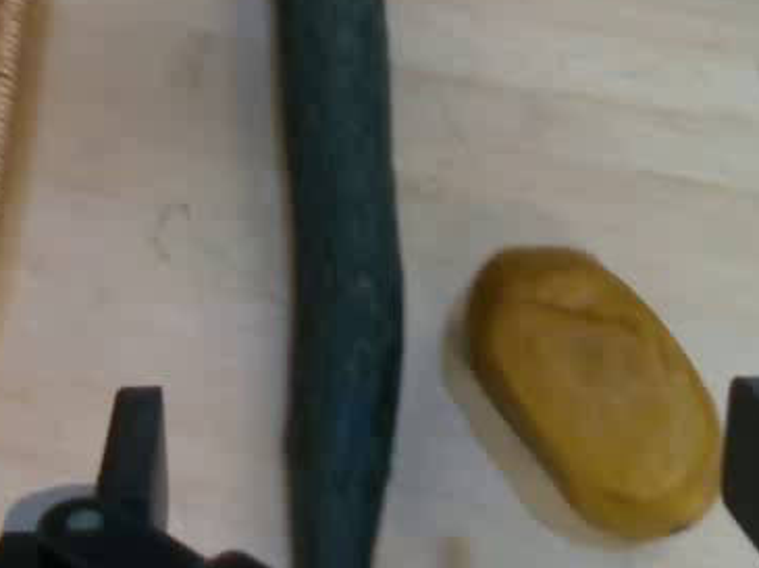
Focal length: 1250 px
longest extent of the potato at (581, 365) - 3.6 inches.
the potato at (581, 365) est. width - 2.0 inches.
